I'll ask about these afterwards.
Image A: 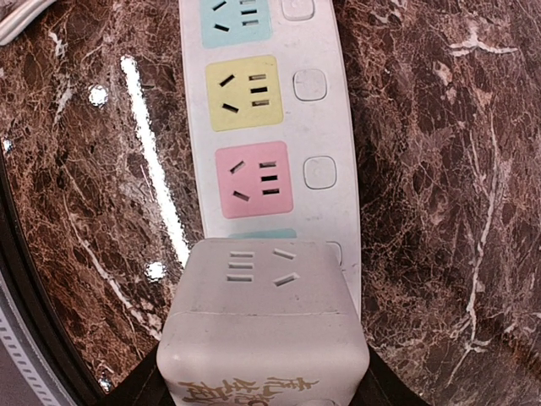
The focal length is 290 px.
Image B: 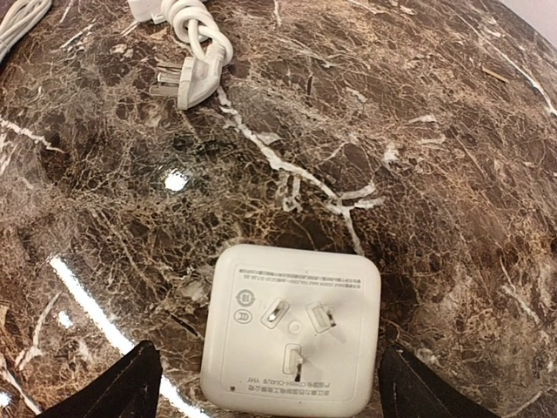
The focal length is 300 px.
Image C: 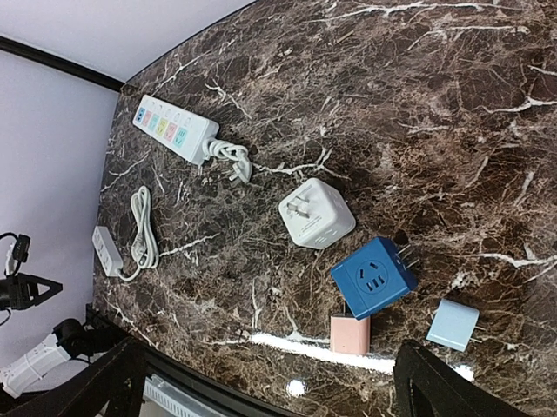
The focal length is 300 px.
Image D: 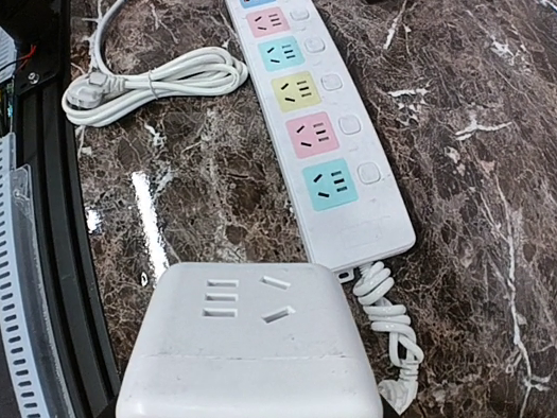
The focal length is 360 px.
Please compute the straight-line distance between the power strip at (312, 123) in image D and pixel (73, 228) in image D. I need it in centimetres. 23.0 centimetres
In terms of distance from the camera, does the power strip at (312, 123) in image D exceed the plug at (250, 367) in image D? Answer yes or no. yes
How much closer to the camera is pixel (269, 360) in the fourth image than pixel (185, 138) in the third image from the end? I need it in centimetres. 10.1 centimetres
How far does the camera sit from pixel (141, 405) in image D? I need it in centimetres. 5.9 centimetres
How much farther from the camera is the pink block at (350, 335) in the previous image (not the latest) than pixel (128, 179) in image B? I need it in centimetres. 12.2 centimetres
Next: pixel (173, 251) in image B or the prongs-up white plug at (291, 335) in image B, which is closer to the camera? the prongs-up white plug at (291, 335) in image B
